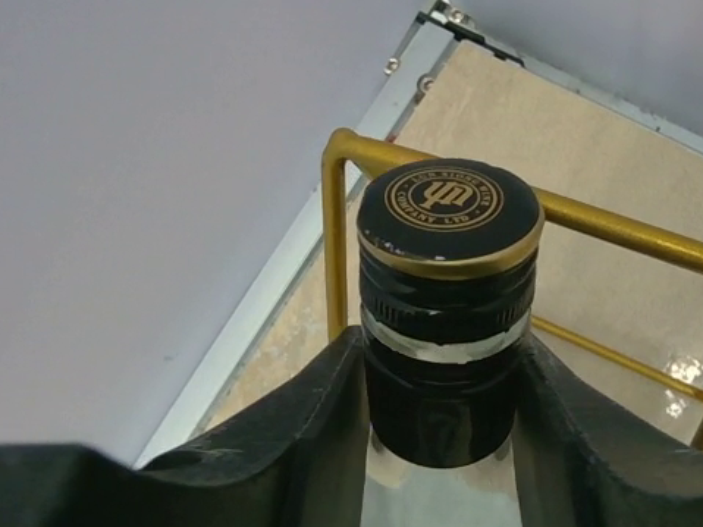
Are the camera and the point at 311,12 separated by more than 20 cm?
Yes.
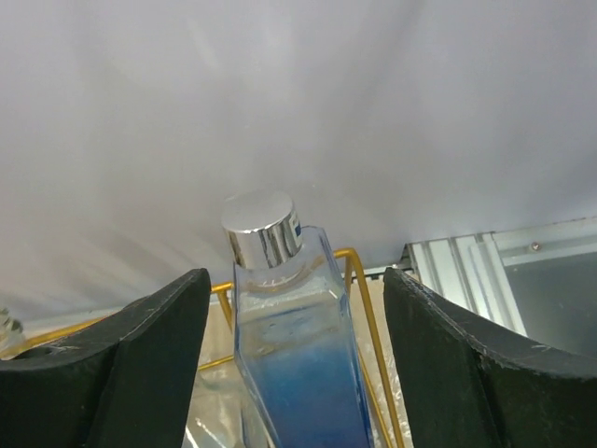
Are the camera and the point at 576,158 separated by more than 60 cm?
No.
